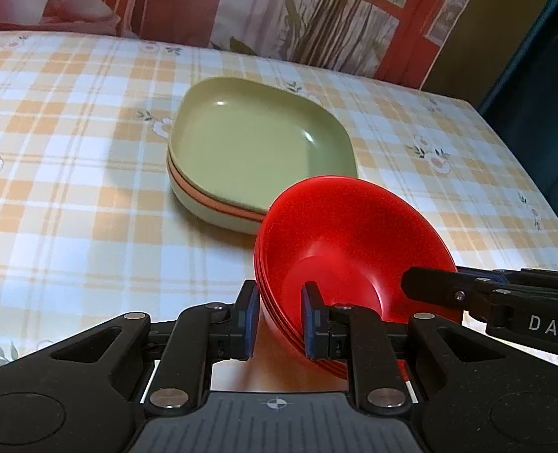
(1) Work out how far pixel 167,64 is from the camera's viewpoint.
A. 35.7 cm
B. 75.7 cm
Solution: A. 35.7 cm
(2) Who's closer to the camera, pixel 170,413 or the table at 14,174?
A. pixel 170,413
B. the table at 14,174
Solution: A. pixel 170,413
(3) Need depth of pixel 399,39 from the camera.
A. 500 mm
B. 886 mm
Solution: A. 500 mm
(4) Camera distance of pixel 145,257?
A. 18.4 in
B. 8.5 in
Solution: B. 8.5 in
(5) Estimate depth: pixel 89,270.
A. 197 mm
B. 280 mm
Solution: A. 197 mm
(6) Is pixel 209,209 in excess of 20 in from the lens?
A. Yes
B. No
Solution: B. No
